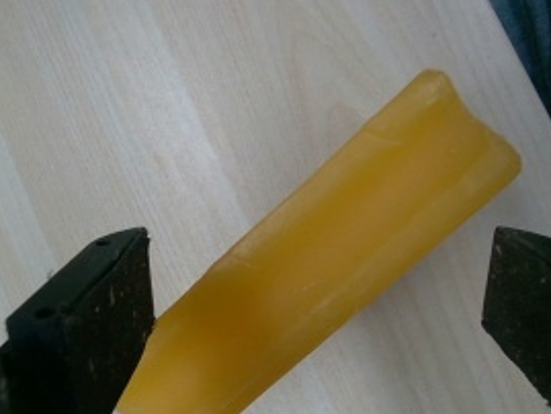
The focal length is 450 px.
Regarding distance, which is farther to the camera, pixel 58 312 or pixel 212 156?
pixel 212 156

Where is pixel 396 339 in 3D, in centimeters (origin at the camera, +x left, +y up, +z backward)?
(-4.4, -4.8, -16.0)

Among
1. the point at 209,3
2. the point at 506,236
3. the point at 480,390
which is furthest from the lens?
the point at 209,3

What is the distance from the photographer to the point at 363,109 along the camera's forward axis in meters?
0.164

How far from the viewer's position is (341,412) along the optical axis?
16.3 cm

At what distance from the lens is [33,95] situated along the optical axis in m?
0.192

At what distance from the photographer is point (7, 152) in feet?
0.637

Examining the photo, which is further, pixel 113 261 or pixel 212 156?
pixel 212 156

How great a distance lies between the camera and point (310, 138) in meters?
0.168

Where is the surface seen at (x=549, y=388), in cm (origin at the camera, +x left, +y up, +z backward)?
(-4.9, -3.2, -7.6)

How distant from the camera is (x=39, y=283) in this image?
19.0 cm

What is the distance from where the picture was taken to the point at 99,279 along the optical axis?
7.6 cm

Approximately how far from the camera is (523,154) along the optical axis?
15.3cm

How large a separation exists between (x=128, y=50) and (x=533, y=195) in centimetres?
16.4

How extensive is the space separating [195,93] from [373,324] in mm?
112

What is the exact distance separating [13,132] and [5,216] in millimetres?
37

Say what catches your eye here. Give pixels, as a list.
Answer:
- yellow bar [382,210]

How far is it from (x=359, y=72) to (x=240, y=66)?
1.80 inches
